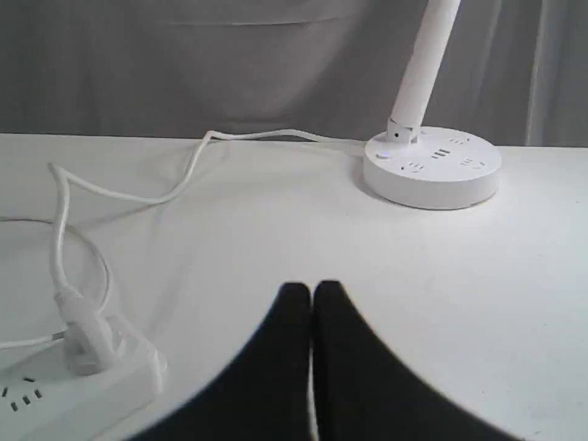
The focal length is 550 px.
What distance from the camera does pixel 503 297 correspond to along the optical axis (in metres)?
0.432

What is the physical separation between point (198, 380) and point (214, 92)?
1.159 metres

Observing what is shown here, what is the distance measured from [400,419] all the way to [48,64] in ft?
5.123

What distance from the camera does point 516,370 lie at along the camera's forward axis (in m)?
0.369

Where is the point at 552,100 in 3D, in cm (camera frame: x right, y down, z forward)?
(58.0, -26.8, 122.0)

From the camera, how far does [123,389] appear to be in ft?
1.111

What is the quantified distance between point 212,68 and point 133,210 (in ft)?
3.012

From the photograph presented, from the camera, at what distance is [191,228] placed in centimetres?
53.3

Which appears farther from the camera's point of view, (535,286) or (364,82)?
(364,82)

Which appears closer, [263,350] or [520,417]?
[263,350]

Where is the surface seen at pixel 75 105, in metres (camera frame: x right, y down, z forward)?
(-0.586, -0.310, 1.483)

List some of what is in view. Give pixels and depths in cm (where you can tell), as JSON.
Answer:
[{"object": "white plug", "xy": [85, 337], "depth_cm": 33.6}, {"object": "table", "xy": [562, 257], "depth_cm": 47.3}, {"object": "lamp", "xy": [433, 168], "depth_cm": 56.4}, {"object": "cord", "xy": [164, 196]}]

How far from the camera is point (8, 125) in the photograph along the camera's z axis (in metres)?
1.455

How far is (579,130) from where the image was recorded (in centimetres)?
123.9

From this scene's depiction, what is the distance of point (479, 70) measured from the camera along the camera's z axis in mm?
1219

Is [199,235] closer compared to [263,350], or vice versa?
[263,350]

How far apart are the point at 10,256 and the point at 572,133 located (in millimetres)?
1180

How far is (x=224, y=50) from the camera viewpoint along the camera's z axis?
1.374m
